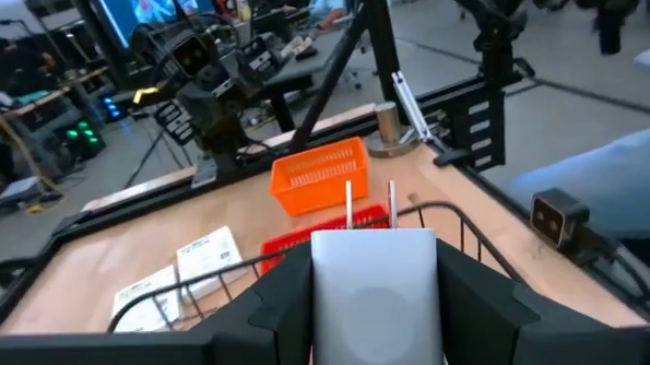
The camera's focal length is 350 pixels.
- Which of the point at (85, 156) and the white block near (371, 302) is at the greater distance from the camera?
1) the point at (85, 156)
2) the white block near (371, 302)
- 1
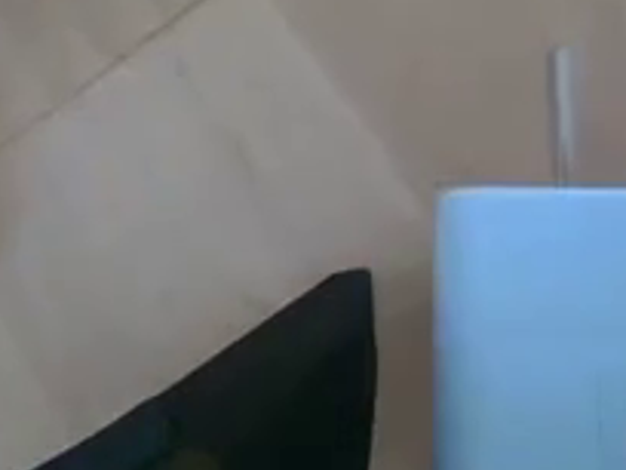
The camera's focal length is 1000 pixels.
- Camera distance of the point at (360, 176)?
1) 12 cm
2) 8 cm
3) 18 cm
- 1
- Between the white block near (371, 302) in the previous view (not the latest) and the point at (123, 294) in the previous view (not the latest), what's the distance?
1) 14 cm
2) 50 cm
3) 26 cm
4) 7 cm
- 2
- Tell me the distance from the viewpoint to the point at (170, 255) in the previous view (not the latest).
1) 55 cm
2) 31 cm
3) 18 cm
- 1
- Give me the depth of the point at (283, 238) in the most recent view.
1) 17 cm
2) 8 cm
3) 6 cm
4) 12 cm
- 4
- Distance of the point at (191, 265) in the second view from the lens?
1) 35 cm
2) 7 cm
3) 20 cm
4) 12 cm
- 4
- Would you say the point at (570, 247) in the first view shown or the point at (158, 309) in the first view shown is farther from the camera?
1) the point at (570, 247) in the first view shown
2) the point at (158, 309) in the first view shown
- 2
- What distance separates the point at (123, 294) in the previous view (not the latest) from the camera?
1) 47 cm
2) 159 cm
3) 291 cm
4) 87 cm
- 1
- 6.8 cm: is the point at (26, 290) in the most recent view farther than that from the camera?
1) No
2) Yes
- 2
